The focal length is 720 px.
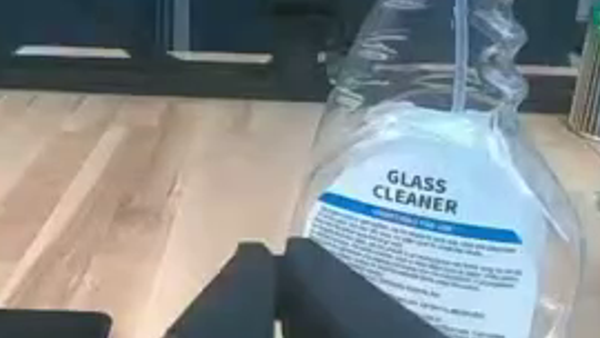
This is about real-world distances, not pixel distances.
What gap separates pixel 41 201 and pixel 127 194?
63 millimetres

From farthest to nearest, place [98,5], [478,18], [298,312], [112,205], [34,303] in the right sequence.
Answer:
[98,5] > [112,205] > [34,303] > [478,18] > [298,312]

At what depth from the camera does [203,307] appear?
0.079 metres

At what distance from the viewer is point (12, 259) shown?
431mm

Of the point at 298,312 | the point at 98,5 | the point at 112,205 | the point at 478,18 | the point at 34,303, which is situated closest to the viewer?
the point at 298,312

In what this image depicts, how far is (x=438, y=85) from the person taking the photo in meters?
0.244

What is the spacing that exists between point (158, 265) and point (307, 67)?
1.154ft

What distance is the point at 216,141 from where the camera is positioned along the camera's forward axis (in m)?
0.635

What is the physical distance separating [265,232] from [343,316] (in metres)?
0.414

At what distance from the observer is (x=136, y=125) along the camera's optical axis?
2.156ft

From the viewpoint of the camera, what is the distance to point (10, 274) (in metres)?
0.416

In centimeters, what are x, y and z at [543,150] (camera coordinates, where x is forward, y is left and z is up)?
(66.6, -21.0, 1.7)

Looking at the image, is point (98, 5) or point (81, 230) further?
point (98, 5)

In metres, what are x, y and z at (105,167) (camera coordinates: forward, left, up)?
(0.568, 0.157, 0.001)

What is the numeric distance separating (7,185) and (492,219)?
40.0 centimetres

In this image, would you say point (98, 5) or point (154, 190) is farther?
point (98, 5)

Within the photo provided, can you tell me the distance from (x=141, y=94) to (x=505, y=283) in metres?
0.559

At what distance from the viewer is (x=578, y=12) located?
777 mm

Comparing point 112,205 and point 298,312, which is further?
point 112,205

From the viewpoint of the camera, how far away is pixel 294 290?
0.300ft

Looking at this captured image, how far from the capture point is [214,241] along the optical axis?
473 millimetres

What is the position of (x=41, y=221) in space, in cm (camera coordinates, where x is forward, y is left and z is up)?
(47.9, 17.8, -3.6)

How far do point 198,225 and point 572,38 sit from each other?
509 millimetres
